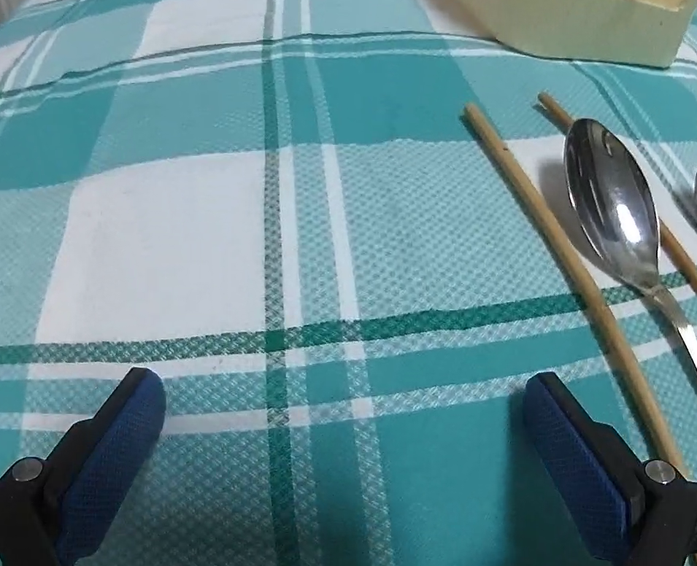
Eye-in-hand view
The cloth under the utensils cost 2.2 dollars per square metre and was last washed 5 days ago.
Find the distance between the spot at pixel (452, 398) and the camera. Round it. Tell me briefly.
11cm, roughly.
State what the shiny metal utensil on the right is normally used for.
It is a spoon, normally used for eating, scooping or stirring food.
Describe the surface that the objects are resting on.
The objects rest on a cloth with a teal, white and dark green plaid pattern.
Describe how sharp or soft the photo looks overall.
The photo looks slightly soft, though the main objects and the cloth pattern are still clear.
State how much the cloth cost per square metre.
The cloth cost 2.2 dollars per square metre.
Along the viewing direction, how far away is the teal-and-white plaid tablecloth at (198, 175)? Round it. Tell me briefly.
It's about 16cm away.
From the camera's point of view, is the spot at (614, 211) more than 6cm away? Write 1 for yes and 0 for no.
1
